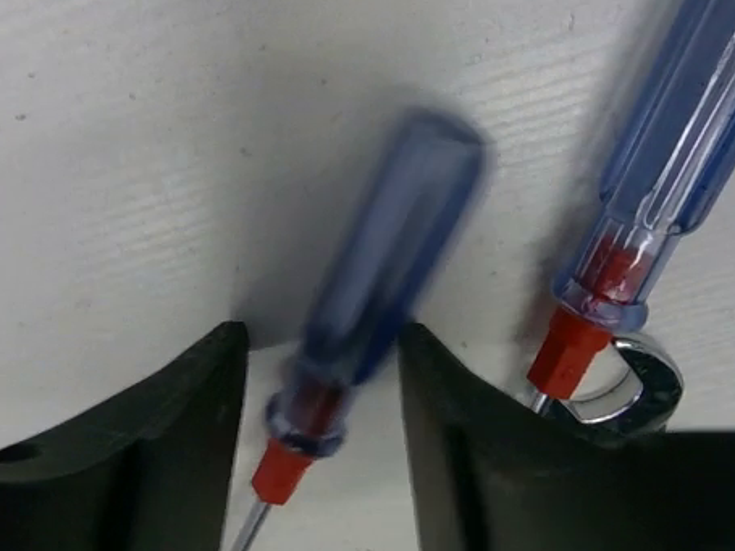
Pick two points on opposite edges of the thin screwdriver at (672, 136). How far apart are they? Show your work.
True size ≈ 2.0 cm
Edges: (632, 113), (730, 170)
Apparent size = sqrt((730 - 632)^2 + (170 - 113)^2) = 113 px
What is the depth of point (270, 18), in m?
0.114
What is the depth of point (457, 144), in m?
0.122
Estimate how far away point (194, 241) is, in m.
0.137
